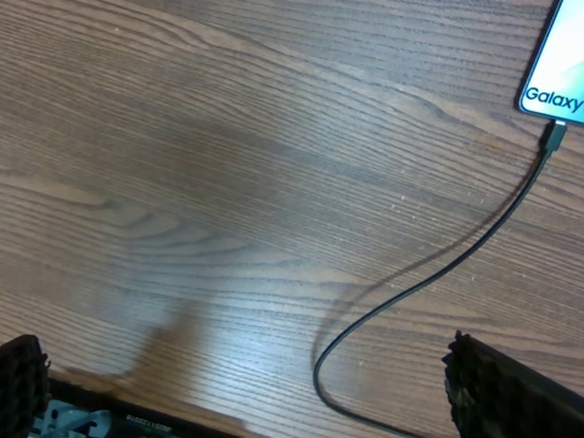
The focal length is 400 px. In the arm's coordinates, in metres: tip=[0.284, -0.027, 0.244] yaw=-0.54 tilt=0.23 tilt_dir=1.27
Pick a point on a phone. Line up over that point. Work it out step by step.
Phone: at (573, 84)
Going straight down, the gripper lands at: (252, 191)
Offset right in the picture ≈ 0.241 m
Offset up in the picture ≈ 0.088 m
Picture right, in the arm's axes = (cos(yaw), sin(yaw)) = (cos(-0.54), sin(-0.54)) = (0.858, -0.514)
Picture up, in the arm's axes = (-sin(yaw), cos(yaw)) = (0.514, 0.858)
Move = offset right × picture right + offset up × picture up = 0.241 × (0.858, -0.514) + 0.088 × (0.514, 0.858) = (0.252, -0.048) m
Target = tip + move = (0.284, -0.027) + (0.252, -0.048) = (0.536, -0.075) m
Length of the move = √(0.252² + (-0.048)²) = 0.257 m
Already lined up (within 0.02 m)? 0.257 ≥ 0.02, so no
